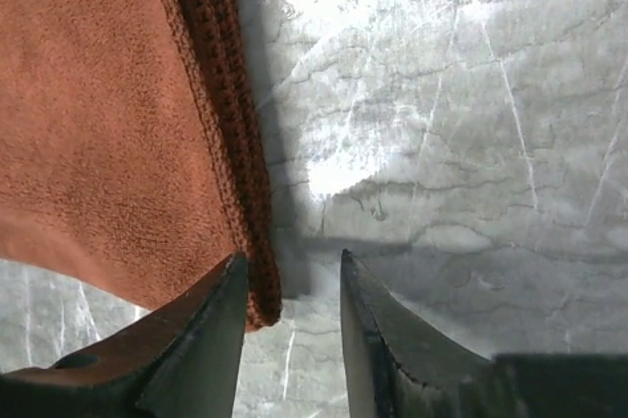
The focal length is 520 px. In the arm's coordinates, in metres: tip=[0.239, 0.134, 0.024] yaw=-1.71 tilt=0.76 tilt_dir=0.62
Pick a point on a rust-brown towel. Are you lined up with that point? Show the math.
Rust-brown towel: at (68, 130)
Going straight down, the gripper lands at: (319, 248)
Gap right in the image ≈ -0.101 m
Gap up in the image ≈ 0.028 m
Image right, in the arm's axes = (cos(yaw), sin(yaw)) = (cos(-1.71), sin(-1.71)) = (-0.139, -0.990)
Image up, in the arm's axes = (-sin(yaw), cos(yaw)) = (0.990, -0.139)
Move = gap right × image right + gap up × image up = -0.101 × (-0.139, -0.990) + 0.028 × (0.990, -0.139) = (0.042, 0.096) m
Target = tip + move = (0.239, 0.134) + (0.042, 0.096) = (0.281, 0.230) m
Distance to move = √(0.042² + 0.096²) = 0.105 m
Lined up (within 0.02 m)? 0.105 ≥ 0.02, so no
